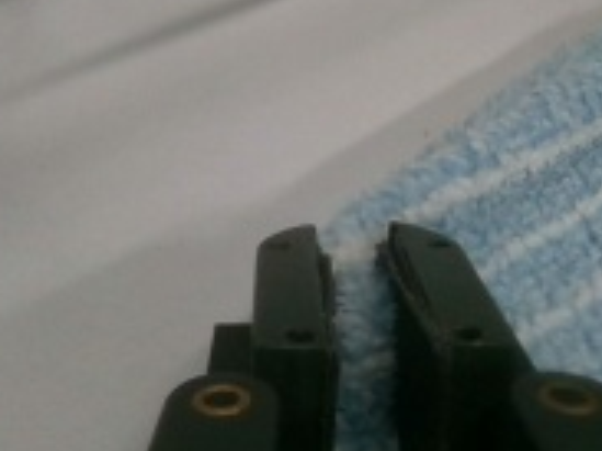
**Question:** Camera-to-point 379,241 range? No need to be exact. Reply in plain English.
**Answer:** The distance between the lens and point 379,241 is 102 mm.

**Question:** So how far is point 485,136 from point 182,301? No need to be exact. Reply in plain English.
**Answer:** The actual distance between point 485,136 and point 182,301 is close to 55 mm.

**Question:** Please report the distance between the lens and point 485,136. No need to be exact. Reply in plain English.
**Answer:** Measured from the camera, point 485,136 is 112 mm away.

**Question:** How far does the camera sit from point 511,11? No need to be exact. Reply in plain English.
**Answer:** Point 511,11 is at a depth of 169 mm.

**Question:** Which would the camera see as farther away: point 455,426 or point 97,37? Reply in plain English.
**Answer:** Comparing how far point 455,426 and point 97,37 are from the camera, the farther is point 97,37.

